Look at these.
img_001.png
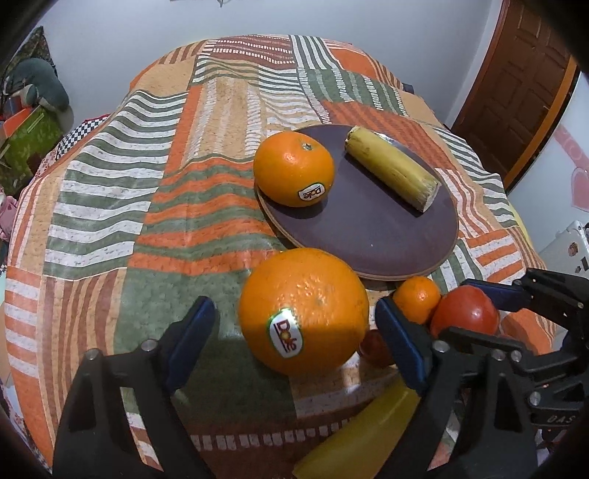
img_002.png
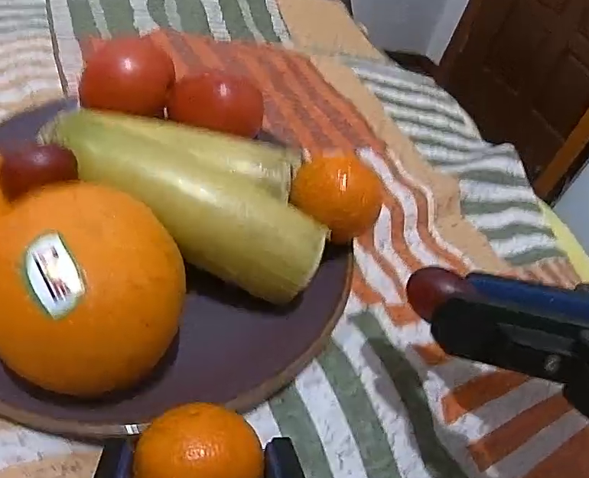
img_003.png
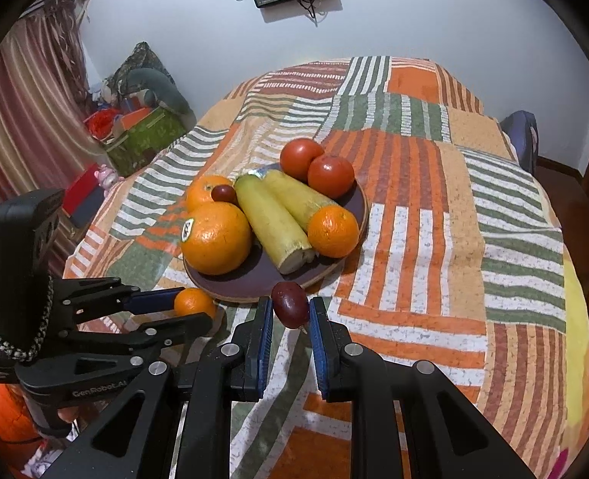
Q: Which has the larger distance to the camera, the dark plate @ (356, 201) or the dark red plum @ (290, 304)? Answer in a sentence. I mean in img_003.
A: Between the dark red plum @ (290, 304) and the dark plate @ (356, 201), the one that lies farther from the camera is the dark plate.
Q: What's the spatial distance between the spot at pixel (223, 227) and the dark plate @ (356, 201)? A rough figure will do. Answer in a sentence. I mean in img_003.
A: Between the spot at pixel (223, 227) and the dark plate @ (356, 201), the distance is 0.12 metres.
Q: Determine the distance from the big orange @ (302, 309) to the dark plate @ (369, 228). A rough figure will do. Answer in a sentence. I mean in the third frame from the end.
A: Taking depth into account, the big orange @ (302, 309) and the dark plate @ (369, 228) are 0.11 metres apart.
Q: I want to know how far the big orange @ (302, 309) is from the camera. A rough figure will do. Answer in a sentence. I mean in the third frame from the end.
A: Measured from the camera, the big orange @ (302, 309) is 0.09 metres away.
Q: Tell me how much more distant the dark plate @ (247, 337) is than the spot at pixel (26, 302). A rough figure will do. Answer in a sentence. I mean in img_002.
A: Behind the spot at pixel (26, 302), at a greater camera distance, sits the dark plate @ (247, 337), by 0.07 metres.
